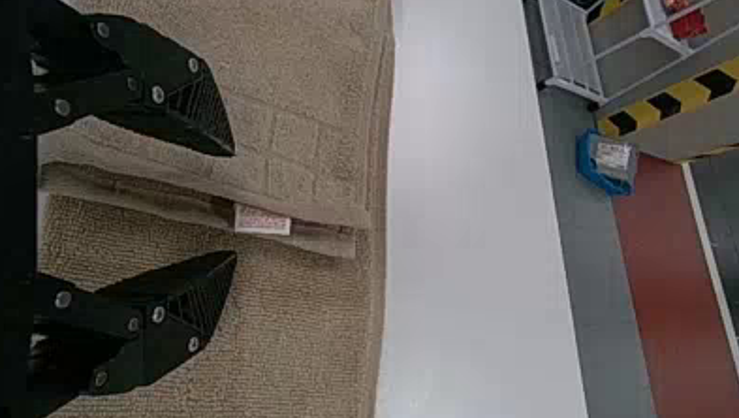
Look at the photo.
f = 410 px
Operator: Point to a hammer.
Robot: There isn't a hammer in this view.
